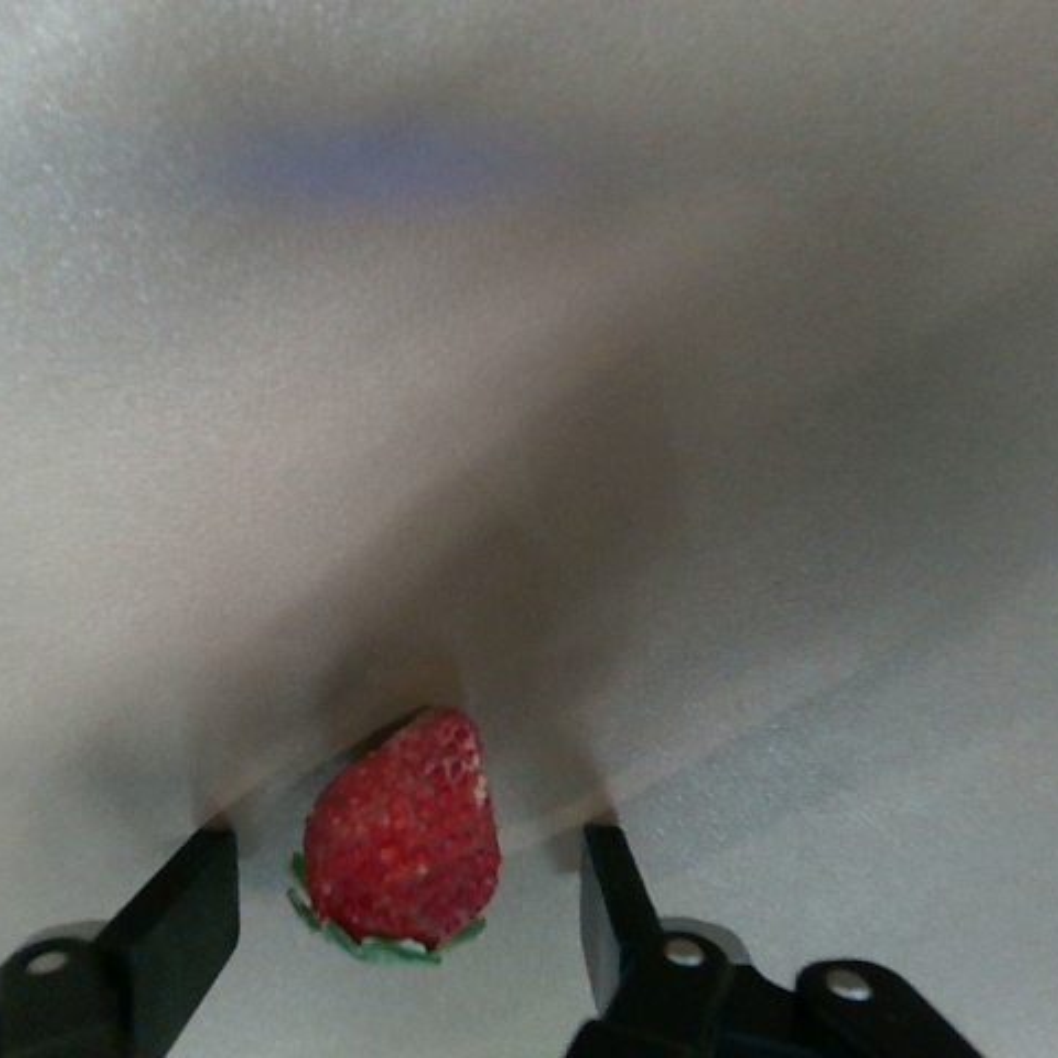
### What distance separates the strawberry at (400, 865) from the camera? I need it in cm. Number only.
11.9

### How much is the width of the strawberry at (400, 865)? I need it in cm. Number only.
2.9

